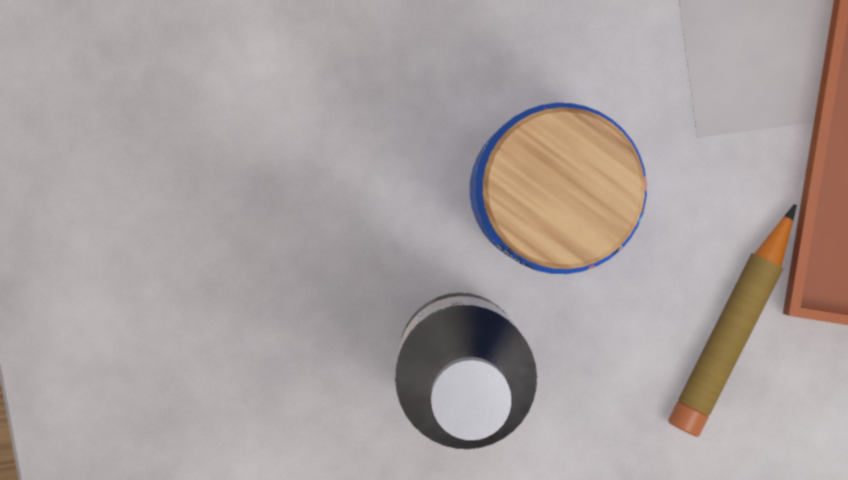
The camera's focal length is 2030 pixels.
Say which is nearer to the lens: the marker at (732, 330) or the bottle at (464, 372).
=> bottle
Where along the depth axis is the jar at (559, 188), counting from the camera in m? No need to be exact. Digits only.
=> 0.85
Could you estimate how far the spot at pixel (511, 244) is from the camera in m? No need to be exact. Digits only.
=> 0.85
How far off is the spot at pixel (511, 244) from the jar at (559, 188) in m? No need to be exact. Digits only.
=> 0.03
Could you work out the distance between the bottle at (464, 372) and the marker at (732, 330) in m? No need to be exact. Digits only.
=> 0.25
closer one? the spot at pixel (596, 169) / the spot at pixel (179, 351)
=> spot at pixel (596, 169)
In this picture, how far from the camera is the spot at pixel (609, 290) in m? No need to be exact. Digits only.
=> 0.99
